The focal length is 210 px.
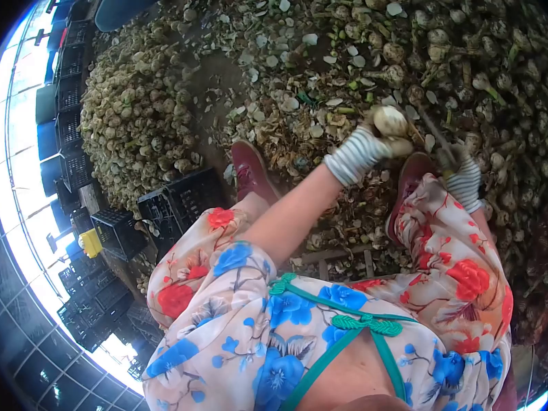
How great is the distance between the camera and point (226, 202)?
2.571ft

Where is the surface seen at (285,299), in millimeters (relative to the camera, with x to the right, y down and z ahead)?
(12, 104, 216)

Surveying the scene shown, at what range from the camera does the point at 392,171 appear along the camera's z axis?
467 millimetres

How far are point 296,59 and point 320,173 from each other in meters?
0.384

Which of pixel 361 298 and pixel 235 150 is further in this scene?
pixel 235 150

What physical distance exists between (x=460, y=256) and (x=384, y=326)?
0.124 m

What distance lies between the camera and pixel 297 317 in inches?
7.47

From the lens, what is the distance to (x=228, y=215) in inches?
18.81

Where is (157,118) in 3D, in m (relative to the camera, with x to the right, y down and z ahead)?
(-0.499, -0.366, 0.739)

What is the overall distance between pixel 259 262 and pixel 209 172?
59.9cm

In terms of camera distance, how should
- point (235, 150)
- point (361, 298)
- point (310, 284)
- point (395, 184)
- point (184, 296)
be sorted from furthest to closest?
point (235, 150)
point (395, 184)
point (184, 296)
point (310, 284)
point (361, 298)

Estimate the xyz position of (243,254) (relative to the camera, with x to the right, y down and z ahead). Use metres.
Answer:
(-0.041, 0.065, 0.276)

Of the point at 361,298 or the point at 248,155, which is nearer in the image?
the point at 361,298

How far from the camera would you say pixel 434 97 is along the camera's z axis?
0.354m

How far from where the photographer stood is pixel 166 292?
0.963 ft

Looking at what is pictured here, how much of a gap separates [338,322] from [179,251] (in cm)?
31.1

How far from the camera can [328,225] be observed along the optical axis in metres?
0.609

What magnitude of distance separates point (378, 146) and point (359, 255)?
1.411 feet

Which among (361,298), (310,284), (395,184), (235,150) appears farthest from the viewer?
(235,150)

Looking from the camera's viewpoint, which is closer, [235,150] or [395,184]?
[395,184]

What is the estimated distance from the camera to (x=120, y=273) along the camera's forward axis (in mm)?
2040

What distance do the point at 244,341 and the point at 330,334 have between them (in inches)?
3.08

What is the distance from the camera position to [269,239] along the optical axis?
1.027ft
